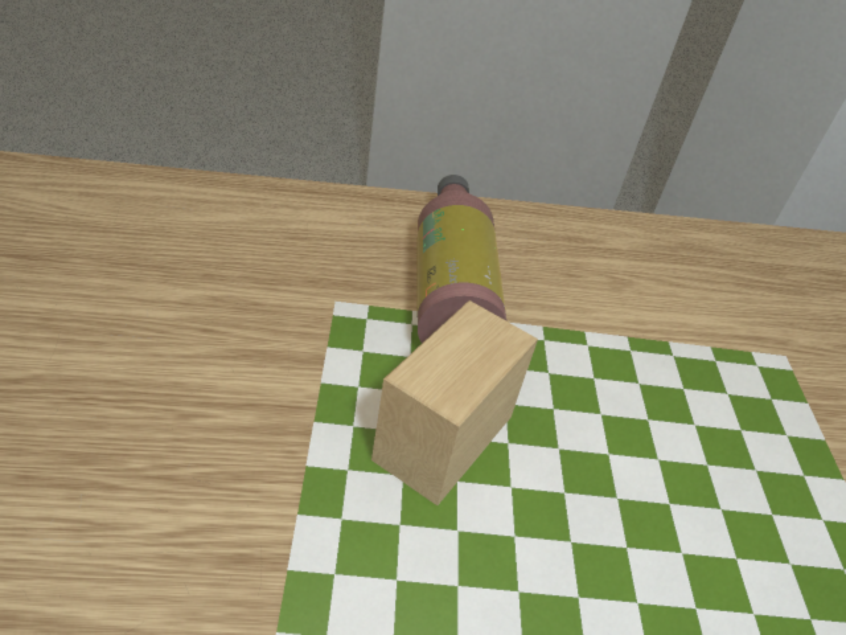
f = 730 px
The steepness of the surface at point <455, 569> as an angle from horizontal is 0°.
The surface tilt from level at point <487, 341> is 0°.
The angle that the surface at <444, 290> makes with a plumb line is 58°.
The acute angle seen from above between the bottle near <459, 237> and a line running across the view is 90°.
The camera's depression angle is 42°.
